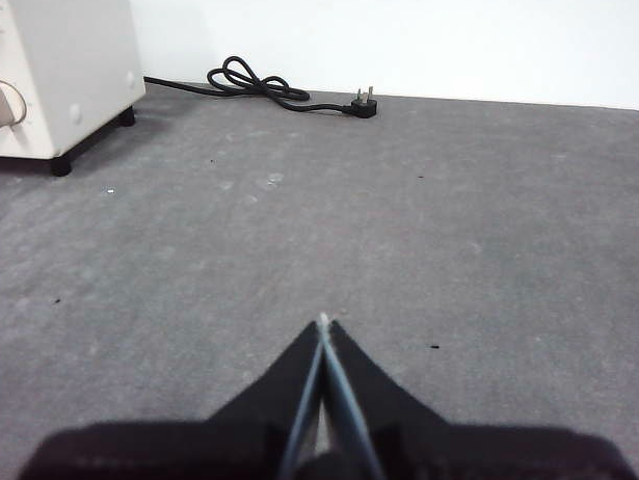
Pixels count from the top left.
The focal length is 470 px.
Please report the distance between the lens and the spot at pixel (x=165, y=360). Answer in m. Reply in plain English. I'd estimate 0.27 m.
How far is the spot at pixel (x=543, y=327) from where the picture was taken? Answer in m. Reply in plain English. Its depth is about 0.30 m.
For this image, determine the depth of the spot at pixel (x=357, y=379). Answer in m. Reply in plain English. Its depth is about 0.09 m.
